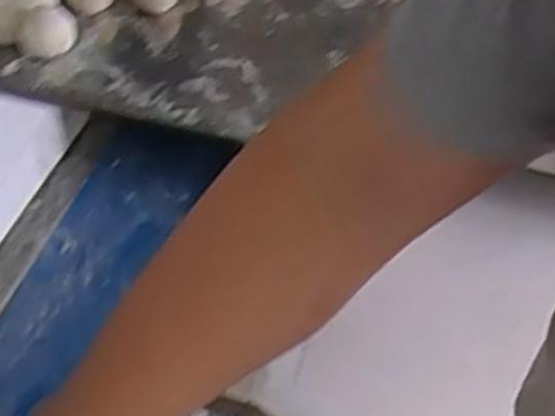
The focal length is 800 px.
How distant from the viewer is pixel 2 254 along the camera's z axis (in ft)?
1.992

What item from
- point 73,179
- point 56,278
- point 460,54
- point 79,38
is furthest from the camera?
point 79,38

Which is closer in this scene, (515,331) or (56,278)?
(56,278)

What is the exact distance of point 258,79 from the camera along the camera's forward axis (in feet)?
2.496

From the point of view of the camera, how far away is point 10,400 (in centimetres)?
52.6

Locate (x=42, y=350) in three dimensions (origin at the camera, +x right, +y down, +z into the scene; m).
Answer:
(-0.162, 0.098, 0.552)

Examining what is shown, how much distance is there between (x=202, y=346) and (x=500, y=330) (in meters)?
1.148

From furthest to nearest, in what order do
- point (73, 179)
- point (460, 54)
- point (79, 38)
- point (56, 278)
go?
1. point (79, 38)
2. point (73, 179)
3. point (56, 278)
4. point (460, 54)

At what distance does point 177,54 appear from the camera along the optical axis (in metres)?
0.781

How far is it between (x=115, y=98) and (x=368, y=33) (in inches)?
10.58

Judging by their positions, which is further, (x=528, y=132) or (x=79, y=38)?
(x=79, y=38)

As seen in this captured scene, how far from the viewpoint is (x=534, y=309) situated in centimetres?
143.8

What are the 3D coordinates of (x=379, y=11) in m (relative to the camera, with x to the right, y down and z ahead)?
(0.108, -0.208, 0.844)

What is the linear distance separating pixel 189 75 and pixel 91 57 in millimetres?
100

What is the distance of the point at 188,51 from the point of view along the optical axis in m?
0.786

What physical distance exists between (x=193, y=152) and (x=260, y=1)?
0.820ft

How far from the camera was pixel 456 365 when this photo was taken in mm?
1406

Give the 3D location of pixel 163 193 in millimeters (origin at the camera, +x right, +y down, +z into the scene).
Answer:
(-95, -12, 665)

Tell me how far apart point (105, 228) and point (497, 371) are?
3.234ft

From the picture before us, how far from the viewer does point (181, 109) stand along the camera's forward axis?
28.52 inches

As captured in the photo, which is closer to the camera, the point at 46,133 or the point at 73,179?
the point at 73,179

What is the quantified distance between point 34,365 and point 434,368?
977 millimetres

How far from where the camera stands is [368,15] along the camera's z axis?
33.24 inches
